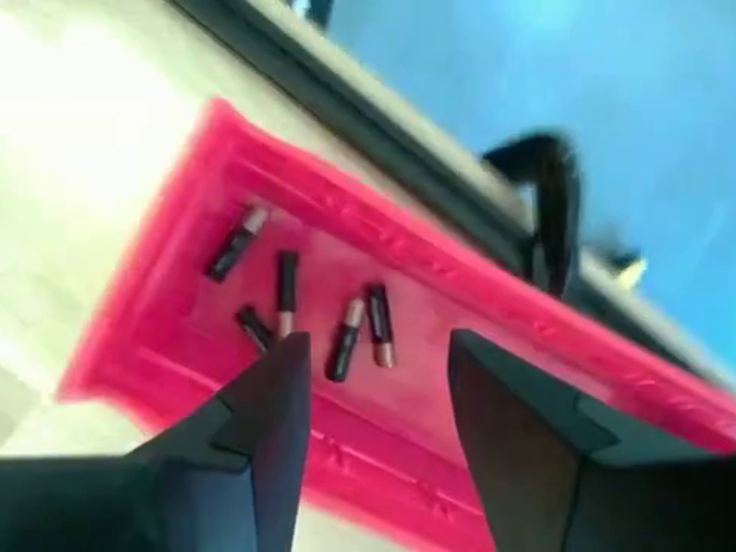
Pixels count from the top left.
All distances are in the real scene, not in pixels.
measured distance point (183, 434) to point (97, 520): 27 millimeters
camera depth of point (97, 520): 34 millimeters
depth to point (28, 413): 243 millimeters
3D distance between point (28, 413) and point (51, 227): 97 millimeters
camera depth of point (189, 299): 243 millimeters
